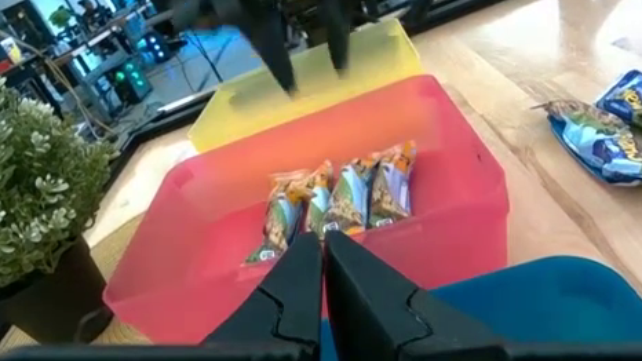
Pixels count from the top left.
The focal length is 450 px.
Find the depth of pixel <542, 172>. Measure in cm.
I'd estimate 33.9 cm.
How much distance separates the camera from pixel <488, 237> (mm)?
Roughly 251 mm from the viewpoint.
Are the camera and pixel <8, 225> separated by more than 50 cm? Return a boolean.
False
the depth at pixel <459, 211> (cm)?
The depth is 23.8 cm.
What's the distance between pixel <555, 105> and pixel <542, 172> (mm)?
Roughly 80 mm.
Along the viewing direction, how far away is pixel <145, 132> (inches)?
30.5 in from the camera.
